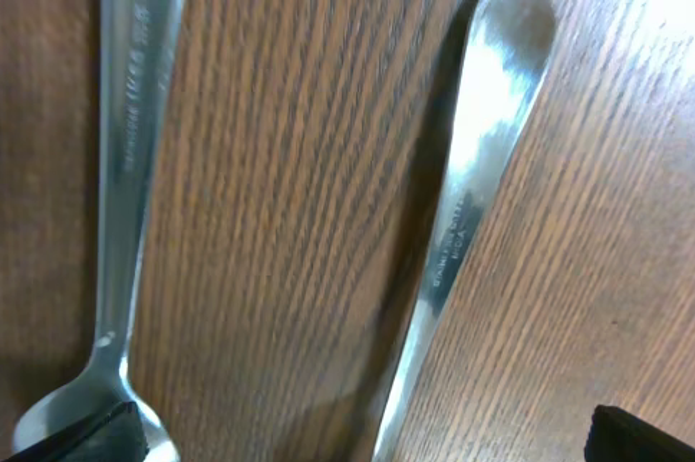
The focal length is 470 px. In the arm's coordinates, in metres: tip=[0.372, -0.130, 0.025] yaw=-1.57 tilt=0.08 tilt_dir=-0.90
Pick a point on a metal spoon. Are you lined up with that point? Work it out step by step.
Metal spoon: at (140, 22)
Where the gripper would land: (352, 341)
Gap right in the picture ~ -0.042 m
Gap up in the picture ~ 0.077 m
Picture right, in the arm's axes = (cos(yaw), sin(yaw)) = (cos(-1.57), sin(-1.57)) = (0.001, -1.000)
Picture up, in the arm's axes = (-sin(yaw), cos(yaw)) = (1.000, 0.001)
Move = gap right * picture right + gap up * picture up = -0.042 * (0.001, -1.000) + 0.077 * (1.000, 0.001) = (0.077, 0.042) m
New position = tip + move = (0.372, -0.130) + (0.077, 0.042) = (0.449, -0.088) m
Distance to move = sqrt(0.077**2 + 0.042**2) = 0.088 m
Lined up (within 0.02 m)? 0.088 >= 0.02, so no
